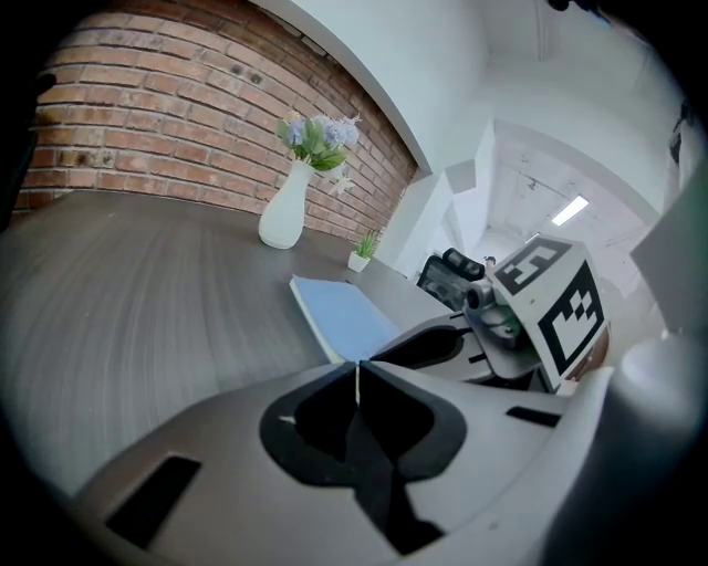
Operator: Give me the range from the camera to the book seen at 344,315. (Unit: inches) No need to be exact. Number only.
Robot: 10
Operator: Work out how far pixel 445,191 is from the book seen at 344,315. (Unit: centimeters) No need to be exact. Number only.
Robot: 135
